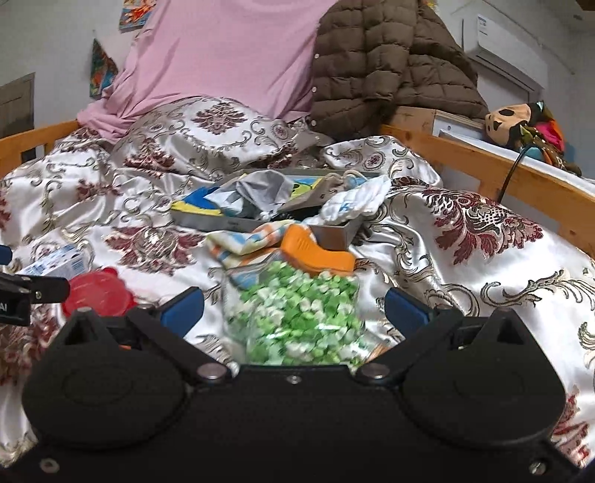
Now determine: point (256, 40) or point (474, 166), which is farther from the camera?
point (256, 40)
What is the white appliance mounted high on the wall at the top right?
An air conditioner
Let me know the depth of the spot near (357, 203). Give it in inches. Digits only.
12.8
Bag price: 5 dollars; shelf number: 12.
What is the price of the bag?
The price of the bag is 5 dollars.
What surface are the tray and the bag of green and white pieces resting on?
They are resting on shiny white fabric with a dark red floral pattern, spread over what looks like a bed.
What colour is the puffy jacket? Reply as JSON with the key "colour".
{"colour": "brown"}
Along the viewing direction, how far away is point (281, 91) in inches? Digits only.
43.4
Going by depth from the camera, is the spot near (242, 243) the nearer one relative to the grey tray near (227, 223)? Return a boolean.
true
